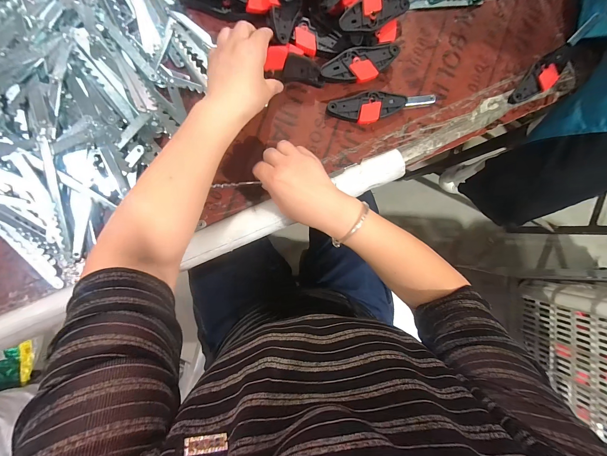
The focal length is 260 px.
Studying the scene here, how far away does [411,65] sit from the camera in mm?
412

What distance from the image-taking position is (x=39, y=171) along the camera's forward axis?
0.327 metres

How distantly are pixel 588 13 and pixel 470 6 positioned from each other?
20.0cm

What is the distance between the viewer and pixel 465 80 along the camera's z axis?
1.402 feet

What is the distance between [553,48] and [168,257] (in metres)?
0.674

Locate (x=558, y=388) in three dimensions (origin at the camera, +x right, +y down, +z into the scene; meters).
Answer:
(0.677, 0.425, 0.682)

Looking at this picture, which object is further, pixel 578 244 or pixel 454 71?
pixel 578 244

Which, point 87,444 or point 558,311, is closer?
point 87,444

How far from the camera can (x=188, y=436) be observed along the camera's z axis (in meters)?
0.172

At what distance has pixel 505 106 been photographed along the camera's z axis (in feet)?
1.411

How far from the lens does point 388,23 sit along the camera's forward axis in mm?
394

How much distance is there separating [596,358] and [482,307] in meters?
0.634

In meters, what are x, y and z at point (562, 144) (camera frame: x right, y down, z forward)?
(0.437, -0.140, 0.435)

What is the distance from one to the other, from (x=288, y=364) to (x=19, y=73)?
44.8 centimetres

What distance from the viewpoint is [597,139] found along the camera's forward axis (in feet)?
1.352

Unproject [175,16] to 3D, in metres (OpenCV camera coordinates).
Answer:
(-0.185, -0.304, 0.371)

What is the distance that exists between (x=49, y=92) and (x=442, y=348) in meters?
0.538

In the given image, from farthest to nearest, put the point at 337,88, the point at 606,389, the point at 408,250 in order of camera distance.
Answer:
the point at 606,389, the point at 337,88, the point at 408,250

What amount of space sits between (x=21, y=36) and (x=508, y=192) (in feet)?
2.661

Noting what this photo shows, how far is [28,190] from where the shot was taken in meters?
0.335

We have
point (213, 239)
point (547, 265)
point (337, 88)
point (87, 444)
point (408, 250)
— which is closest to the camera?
point (87, 444)

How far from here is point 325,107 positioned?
39.8cm

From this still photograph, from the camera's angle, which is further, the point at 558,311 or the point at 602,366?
the point at 558,311
